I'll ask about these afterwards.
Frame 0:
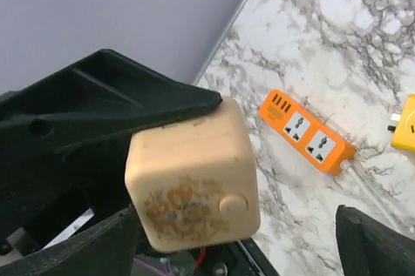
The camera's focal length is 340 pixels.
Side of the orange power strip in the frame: right.
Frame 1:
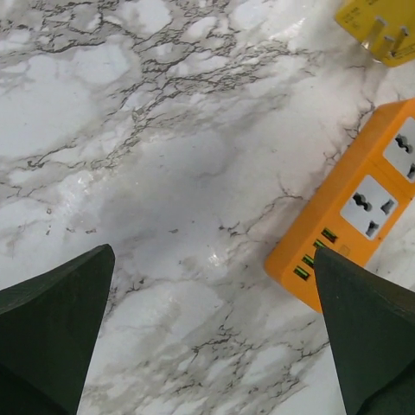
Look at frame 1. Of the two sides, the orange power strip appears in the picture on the right.
